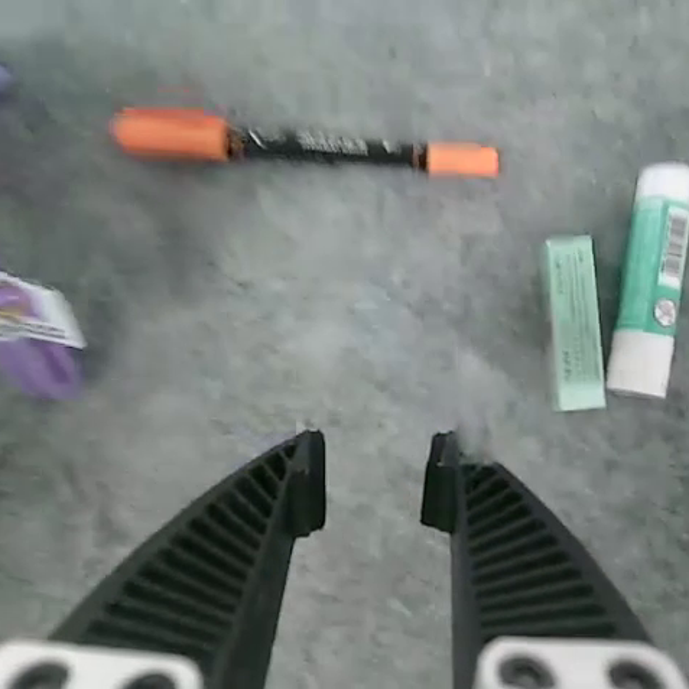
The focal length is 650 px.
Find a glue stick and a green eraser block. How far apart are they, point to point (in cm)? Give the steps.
Glue stick: pixel (653, 279), depth ≈ 23.0 cm
Green eraser block: pixel (569, 321), depth ≈ 23.7 cm
Difference in the image plane ≈ 3.1 cm
Depth difference = 23.7 - 23.0 = 0.7 cm
Distance = √(difference in the image plane² + depth difference²) = √(3.1² + 0.7²) = 3.2 cm
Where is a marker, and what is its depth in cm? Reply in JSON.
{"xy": [302, 143], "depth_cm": 25.5}
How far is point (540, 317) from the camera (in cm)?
24.8
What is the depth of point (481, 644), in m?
0.08
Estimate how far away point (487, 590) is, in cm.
9.0
